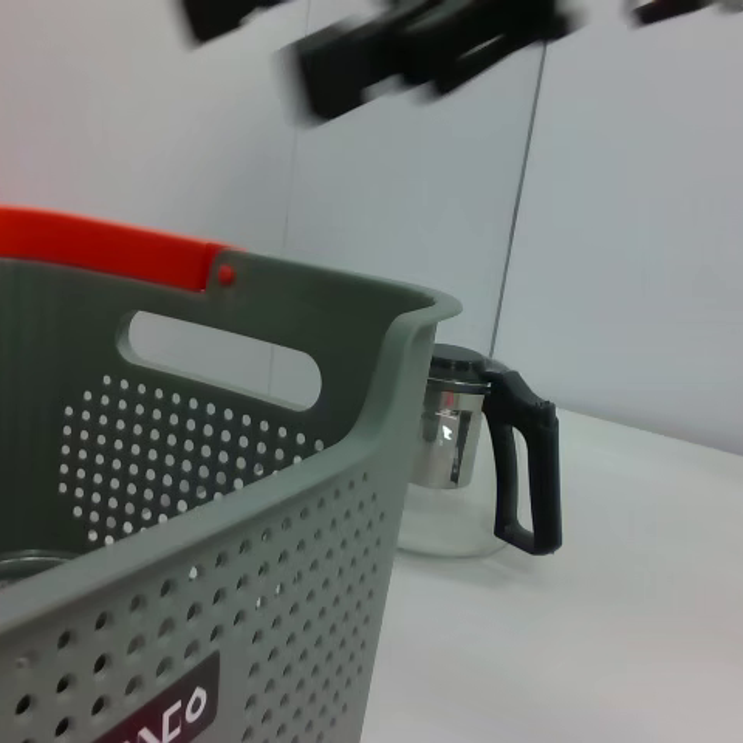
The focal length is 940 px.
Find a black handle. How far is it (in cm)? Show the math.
Pixel: (513, 406)
Opposite edges: (516, 371), (532, 553)
Span in pixels = sqrt((532 - 516)**2 + (553 - 371)**2) = 183 px
Real span ~ 11.0 cm
Depth = focal length * real span / span in pixels = 940 * 11.0 / 183 = 56.5 cm
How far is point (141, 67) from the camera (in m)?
0.516
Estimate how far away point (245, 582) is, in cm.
25.2
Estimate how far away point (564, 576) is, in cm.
59.2
